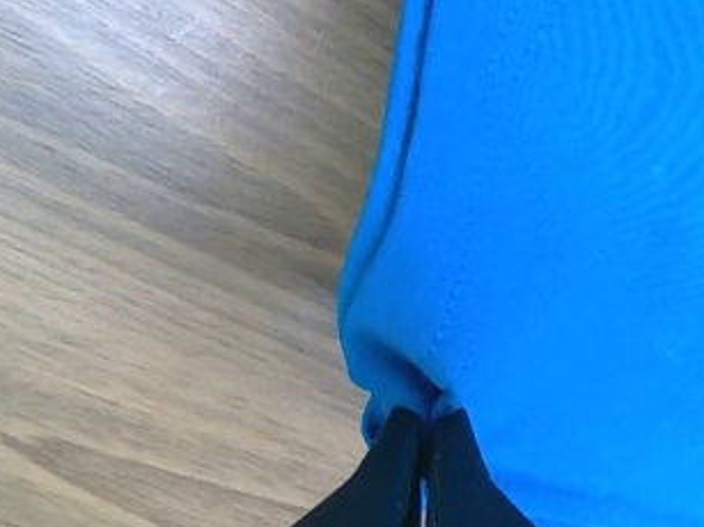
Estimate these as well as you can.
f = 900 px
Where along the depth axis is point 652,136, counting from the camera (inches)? 6.1 in.
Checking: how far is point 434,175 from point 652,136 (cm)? 3.9 cm.
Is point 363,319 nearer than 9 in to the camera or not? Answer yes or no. Yes.
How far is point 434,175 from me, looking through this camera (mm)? 159 mm.
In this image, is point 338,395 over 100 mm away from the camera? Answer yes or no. Yes.
